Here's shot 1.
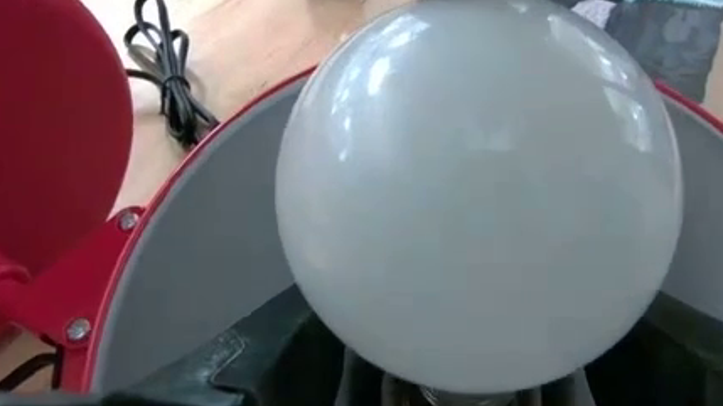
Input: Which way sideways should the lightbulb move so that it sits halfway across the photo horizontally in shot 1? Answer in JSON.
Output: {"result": "left"}
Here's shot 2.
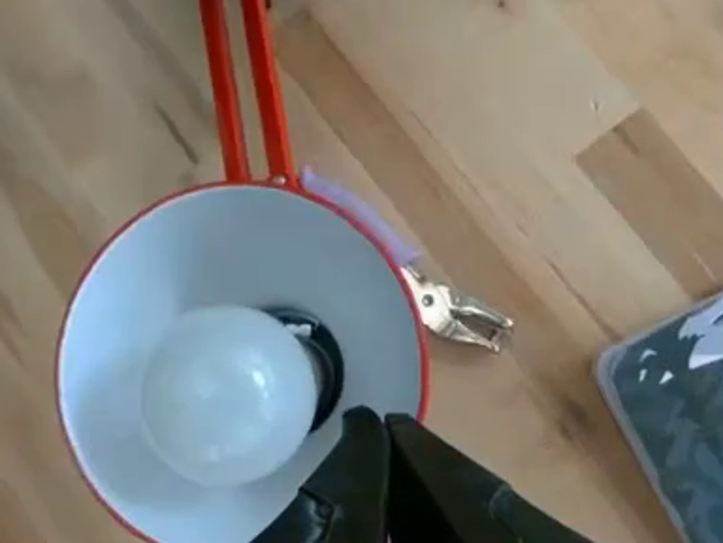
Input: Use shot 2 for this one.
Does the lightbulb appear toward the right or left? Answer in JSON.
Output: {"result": "left"}
